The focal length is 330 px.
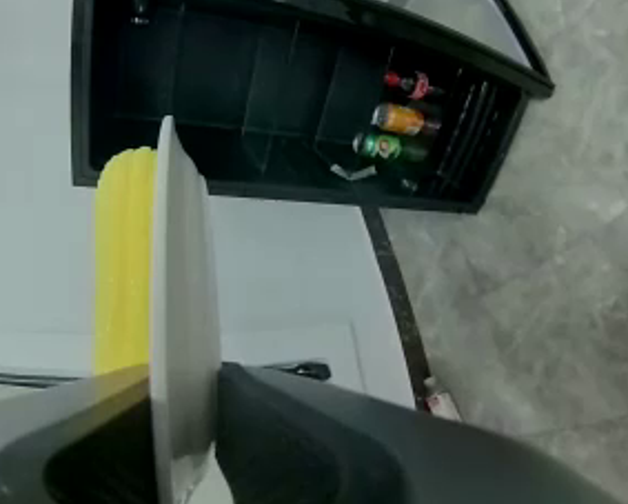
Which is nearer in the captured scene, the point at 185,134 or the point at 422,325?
the point at 185,134

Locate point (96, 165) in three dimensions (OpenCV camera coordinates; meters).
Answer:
(-0.389, -0.154, 0.506)

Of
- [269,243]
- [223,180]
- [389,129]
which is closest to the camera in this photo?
[223,180]

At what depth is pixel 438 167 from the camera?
3.217ft

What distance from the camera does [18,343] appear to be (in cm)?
63.8

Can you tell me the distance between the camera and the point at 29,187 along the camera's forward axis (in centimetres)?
78.8

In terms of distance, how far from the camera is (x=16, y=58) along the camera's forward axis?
754 mm

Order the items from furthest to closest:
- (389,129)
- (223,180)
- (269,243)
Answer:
(269,243), (389,129), (223,180)

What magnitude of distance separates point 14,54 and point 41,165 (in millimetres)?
456

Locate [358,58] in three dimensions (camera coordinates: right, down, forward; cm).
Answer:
(13.9, -49.9, 82.1)

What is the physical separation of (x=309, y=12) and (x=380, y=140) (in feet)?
1.572

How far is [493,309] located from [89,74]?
1.148 metres

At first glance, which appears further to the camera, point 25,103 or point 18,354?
point 25,103

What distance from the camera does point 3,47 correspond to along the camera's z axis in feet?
2.296

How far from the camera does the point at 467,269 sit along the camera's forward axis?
1.080 m

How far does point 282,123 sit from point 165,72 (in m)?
0.350

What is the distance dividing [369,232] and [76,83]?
115.1cm

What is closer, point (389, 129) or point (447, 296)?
point (389, 129)

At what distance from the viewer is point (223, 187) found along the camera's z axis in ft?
2.070

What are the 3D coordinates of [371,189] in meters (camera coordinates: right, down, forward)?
(0.140, -0.145, 0.812)

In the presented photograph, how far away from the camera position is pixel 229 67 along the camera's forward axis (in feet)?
2.372

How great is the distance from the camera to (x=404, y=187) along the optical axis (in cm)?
88.2

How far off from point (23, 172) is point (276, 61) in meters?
0.883
